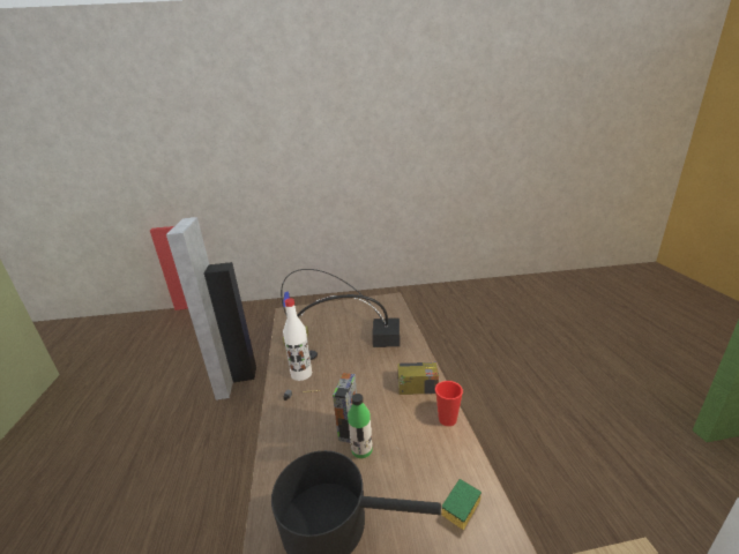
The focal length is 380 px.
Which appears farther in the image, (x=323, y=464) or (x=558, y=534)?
(x=558, y=534)

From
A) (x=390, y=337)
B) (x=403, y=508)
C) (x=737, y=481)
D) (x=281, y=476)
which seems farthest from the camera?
(x=737, y=481)

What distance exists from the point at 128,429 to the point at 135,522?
0.69 meters

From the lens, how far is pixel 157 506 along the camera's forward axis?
185.9cm

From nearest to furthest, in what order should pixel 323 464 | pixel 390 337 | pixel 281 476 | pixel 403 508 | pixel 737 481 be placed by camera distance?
pixel 403 508, pixel 281 476, pixel 323 464, pixel 390 337, pixel 737 481

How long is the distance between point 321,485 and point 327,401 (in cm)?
30.1

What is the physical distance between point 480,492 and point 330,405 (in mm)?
513

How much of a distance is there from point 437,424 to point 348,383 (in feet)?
1.00

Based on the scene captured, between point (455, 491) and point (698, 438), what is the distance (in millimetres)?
1984

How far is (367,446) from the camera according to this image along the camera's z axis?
3.313 ft

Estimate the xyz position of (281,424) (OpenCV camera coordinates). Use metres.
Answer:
(-0.270, 0.450, 1.148)

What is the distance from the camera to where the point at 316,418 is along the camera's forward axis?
1161 mm

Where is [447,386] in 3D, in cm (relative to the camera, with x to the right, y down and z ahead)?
(23.1, 32.4, 111.5)

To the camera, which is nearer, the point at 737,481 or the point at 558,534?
the point at 558,534

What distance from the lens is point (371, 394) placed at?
1.24 meters

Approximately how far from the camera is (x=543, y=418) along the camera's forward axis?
2218 mm

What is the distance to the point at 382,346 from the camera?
58.04 inches

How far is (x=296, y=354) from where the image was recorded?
4.196 ft

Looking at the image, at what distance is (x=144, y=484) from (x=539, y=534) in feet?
6.40

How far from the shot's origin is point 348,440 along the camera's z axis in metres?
1.07

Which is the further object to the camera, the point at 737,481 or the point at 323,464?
the point at 737,481

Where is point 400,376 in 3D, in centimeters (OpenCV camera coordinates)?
(9.8, 31.9, 120.1)

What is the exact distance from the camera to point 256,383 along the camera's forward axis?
8.676ft
